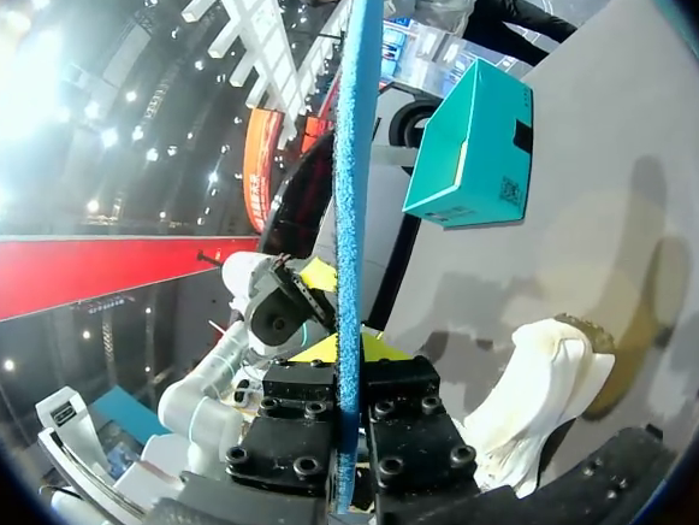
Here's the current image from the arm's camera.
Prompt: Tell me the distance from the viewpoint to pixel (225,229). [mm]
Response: approx. 6124 mm

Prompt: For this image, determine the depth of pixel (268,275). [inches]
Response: approx. 14.1 in

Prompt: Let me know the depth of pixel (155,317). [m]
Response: approx. 5.018 m

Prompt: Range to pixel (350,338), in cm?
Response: approx. 7.1 cm

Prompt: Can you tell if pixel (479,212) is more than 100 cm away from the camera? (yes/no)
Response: no

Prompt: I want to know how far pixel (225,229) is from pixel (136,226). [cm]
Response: approx. 251.2 cm

